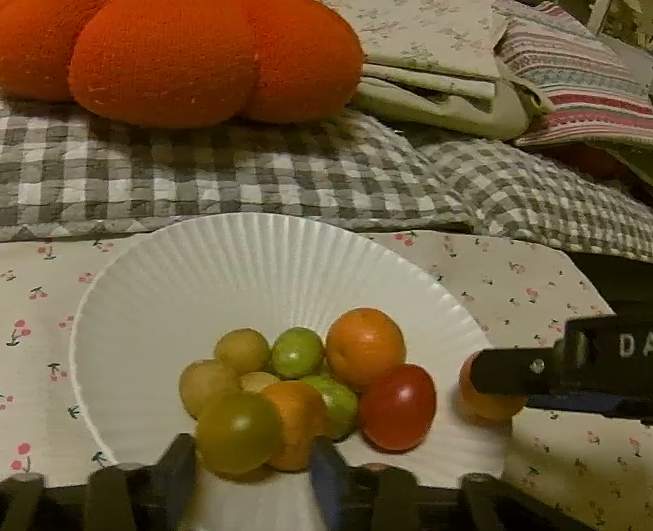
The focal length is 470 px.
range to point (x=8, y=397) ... 0.183m
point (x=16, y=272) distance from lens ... 0.252m
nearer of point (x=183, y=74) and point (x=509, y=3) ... Point (x=183, y=74)
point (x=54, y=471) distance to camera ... 0.162m
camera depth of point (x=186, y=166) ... 0.331m
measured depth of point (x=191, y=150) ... 0.342m
